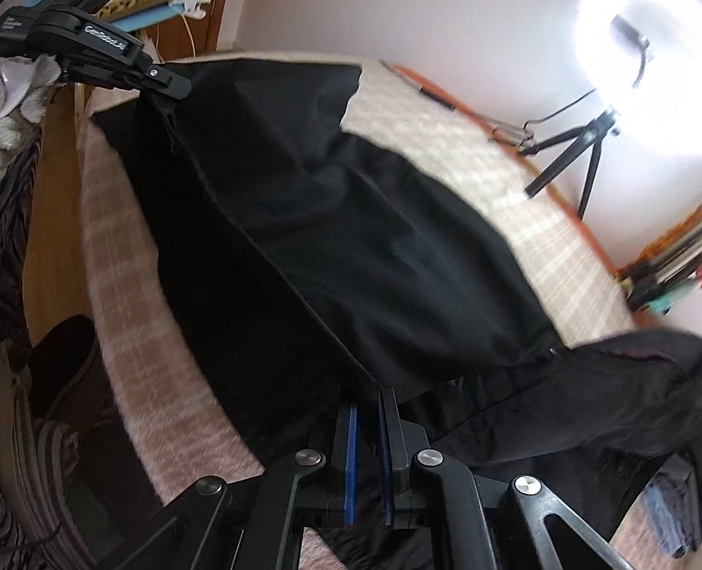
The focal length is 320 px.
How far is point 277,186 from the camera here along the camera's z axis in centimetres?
20.2

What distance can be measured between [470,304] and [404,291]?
0.184 feet

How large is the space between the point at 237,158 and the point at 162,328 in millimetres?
120

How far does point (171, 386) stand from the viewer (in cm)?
13.7

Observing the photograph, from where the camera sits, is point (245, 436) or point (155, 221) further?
point (155, 221)

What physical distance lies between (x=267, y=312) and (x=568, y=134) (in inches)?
19.80

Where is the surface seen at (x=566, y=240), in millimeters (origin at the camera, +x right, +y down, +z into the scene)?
(289, -66, 357)

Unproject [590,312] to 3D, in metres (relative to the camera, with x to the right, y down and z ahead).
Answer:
(0.278, 0.026, 0.293)

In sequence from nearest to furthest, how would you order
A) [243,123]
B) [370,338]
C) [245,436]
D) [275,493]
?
1. [275,493]
2. [245,436]
3. [370,338]
4. [243,123]

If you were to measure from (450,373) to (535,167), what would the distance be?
0.478 meters

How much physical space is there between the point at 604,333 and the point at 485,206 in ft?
0.687

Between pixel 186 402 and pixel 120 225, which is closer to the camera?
pixel 186 402

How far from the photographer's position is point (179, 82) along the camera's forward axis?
0.599ft

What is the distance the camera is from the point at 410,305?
0.589ft

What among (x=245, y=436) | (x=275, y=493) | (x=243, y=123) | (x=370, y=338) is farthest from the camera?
(x=243, y=123)

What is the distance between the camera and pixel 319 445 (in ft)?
0.267

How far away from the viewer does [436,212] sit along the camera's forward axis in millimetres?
257

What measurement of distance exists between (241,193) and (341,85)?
0.456 ft

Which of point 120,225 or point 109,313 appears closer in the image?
point 109,313

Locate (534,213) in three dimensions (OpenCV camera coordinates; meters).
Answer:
(0.236, -0.098, 0.358)

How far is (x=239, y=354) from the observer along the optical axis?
0.148 meters

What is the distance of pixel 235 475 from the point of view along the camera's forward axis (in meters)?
0.126

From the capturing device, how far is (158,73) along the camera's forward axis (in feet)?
0.537
